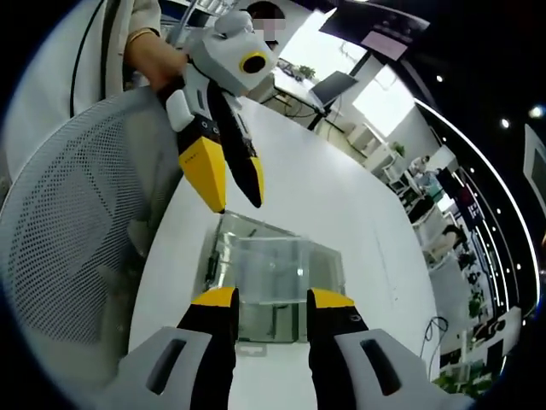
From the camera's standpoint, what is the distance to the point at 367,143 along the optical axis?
4.008m

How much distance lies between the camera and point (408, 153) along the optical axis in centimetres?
441.4

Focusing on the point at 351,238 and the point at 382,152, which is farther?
the point at 382,152

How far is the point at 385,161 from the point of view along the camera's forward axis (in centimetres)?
311.2

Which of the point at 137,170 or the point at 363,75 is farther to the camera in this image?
the point at 363,75

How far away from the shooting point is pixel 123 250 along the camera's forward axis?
0.172 meters

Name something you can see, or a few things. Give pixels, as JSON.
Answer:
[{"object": "mesh chair", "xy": [69, 214]}, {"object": "panel", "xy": [281, 266]}]

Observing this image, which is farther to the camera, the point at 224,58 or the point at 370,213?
the point at 370,213

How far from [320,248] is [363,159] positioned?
177.51 inches

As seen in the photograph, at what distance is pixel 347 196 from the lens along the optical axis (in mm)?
561

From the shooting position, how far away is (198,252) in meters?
0.228

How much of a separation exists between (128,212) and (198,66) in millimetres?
197

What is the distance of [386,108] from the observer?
3.784 m

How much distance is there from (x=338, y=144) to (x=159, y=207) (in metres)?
3.919

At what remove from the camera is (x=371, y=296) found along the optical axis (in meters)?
0.348

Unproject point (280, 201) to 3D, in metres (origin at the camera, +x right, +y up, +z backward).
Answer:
(0.014, 0.016, -0.376)

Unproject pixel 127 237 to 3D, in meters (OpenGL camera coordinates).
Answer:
(-0.196, -0.039, -0.182)

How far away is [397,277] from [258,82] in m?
0.631
